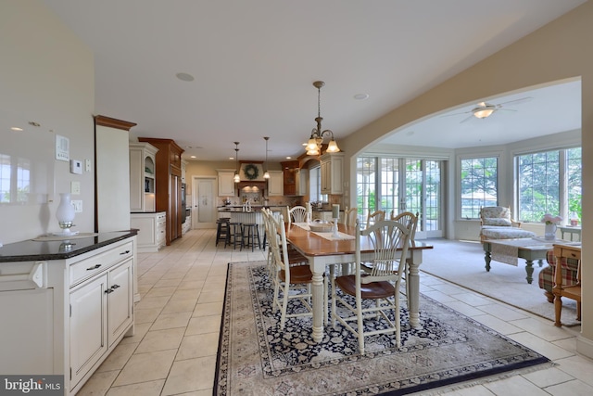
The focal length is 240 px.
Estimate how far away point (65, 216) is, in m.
1.801
